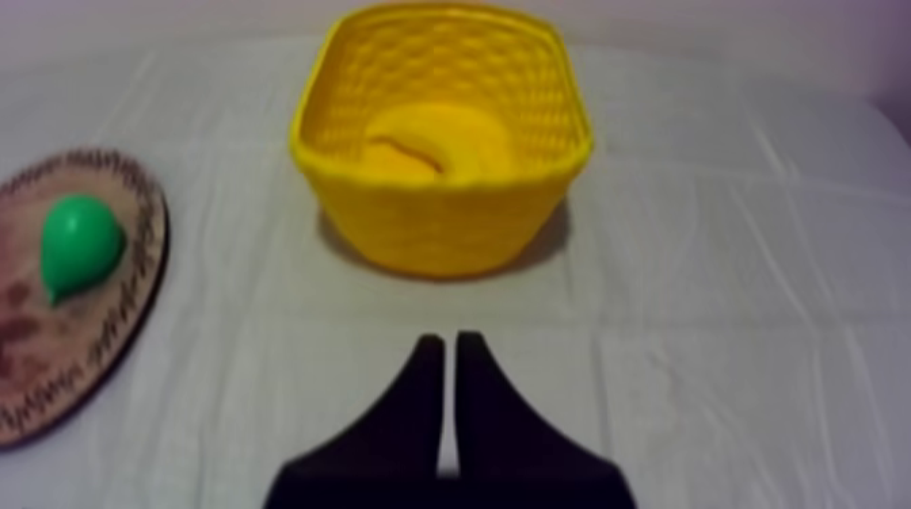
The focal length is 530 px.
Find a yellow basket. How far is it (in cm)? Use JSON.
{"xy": [472, 56], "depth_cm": 43.8}
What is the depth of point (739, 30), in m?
0.56
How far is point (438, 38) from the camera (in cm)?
42.4
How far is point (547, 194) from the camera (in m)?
0.30
